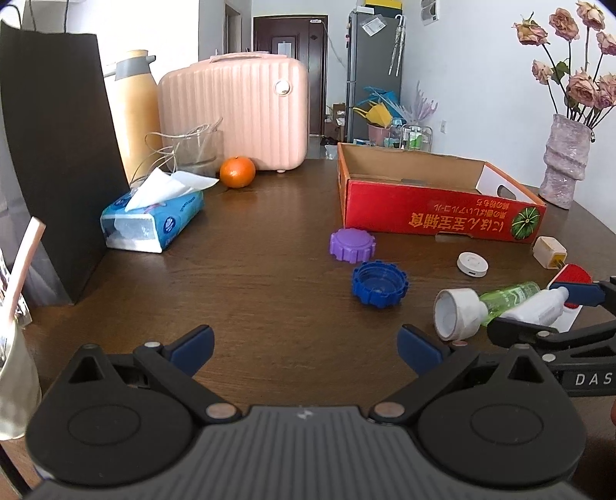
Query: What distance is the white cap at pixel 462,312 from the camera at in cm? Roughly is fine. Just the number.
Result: 20
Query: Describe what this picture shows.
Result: A robot gripper faces a dark wooden table holding assorted items, including a suitcase, an open cardboard box, a pack of tissues and a vase of flowers.
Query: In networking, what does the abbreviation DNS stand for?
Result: Domain Name System
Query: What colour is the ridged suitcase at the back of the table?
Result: The suitcase is pink.
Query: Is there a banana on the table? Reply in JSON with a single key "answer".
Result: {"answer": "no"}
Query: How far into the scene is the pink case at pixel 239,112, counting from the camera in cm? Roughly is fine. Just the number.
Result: 48
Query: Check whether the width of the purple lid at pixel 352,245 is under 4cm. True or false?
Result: false
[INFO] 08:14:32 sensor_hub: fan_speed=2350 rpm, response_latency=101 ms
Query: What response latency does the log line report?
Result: The log line reports a response latency of 101 ms.
